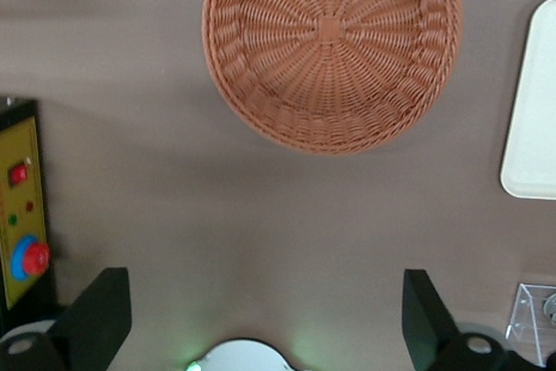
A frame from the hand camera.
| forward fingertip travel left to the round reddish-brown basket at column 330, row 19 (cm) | 42 |
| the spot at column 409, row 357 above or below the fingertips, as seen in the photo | below |
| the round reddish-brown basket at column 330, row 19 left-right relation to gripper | right |
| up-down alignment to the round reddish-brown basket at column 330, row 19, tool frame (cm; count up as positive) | 11 |
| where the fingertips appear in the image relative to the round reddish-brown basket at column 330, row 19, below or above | below |
